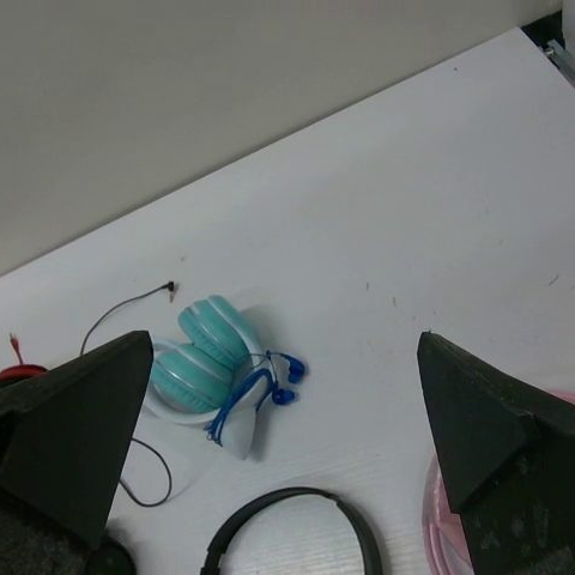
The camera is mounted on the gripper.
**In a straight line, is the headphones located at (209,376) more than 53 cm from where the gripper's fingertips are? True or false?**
False.

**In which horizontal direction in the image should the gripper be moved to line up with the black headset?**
Left.

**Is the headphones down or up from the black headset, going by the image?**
Up.

